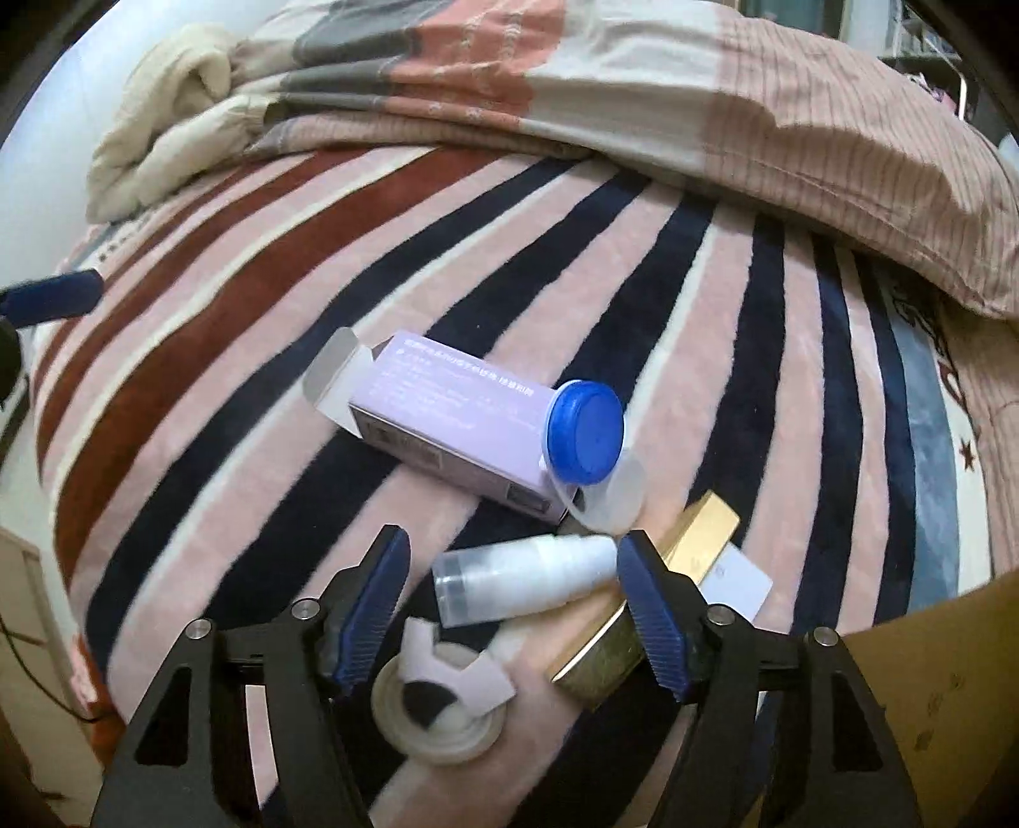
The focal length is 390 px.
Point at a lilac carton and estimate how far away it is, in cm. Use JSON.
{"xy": [446, 420], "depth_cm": 13.0}
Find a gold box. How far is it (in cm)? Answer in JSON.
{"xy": [605, 653], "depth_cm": 10.4}
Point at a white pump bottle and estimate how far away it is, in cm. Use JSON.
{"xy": [522, 579], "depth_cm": 11.4}
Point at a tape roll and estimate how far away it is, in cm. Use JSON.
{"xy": [440, 706], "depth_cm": 10.5}
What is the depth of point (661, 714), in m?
0.102
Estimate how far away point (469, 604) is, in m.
0.114
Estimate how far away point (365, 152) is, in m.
0.327
